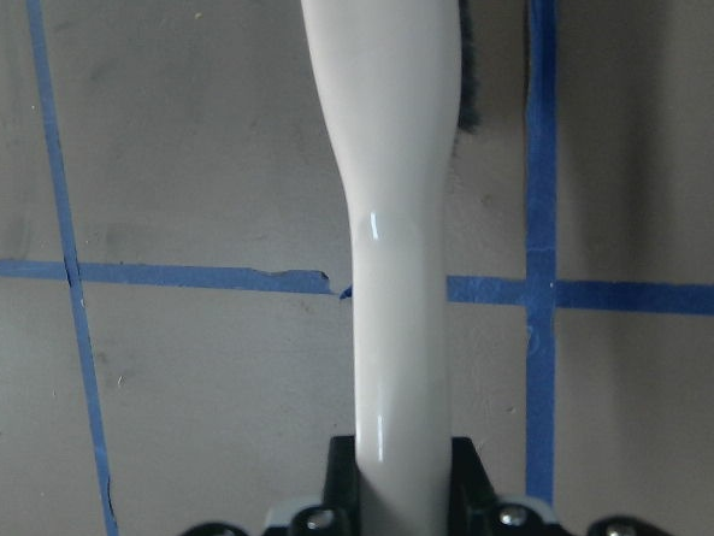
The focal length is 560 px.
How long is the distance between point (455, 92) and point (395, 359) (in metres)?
0.066

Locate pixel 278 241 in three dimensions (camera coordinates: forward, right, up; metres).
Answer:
(0.236, -0.033, 0.011)

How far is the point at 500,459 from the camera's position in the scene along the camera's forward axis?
0.693ft

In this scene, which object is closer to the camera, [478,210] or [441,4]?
[441,4]

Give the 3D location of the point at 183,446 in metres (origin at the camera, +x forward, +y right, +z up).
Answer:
(0.284, -0.088, -0.091)

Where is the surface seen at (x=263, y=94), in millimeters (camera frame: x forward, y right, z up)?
(226, -38, 70)

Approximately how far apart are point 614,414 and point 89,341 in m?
0.257

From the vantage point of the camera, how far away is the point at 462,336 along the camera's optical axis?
209 mm

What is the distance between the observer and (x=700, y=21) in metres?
0.160

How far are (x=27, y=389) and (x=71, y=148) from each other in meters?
0.153

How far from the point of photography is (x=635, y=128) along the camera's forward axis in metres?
0.172

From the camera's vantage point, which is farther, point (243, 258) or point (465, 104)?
point (243, 258)

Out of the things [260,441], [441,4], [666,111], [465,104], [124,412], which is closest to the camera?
[441,4]

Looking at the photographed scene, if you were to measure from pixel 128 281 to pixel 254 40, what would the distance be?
0.134 meters

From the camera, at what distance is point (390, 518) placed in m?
0.124

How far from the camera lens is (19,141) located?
0.295 metres

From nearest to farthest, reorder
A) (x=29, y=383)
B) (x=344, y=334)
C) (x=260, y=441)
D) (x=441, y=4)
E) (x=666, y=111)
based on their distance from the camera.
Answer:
1. (x=441, y=4)
2. (x=666, y=111)
3. (x=344, y=334)
4. (x=260, y=441)
5. (x=29, y=383)

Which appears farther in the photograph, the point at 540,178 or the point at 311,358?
the point at 311,358

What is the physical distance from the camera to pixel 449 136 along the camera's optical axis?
0.136 m

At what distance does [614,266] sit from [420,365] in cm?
9.1

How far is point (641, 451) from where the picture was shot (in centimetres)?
18.8

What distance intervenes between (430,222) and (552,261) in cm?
7.6

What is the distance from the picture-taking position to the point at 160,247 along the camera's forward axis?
265 millimetres
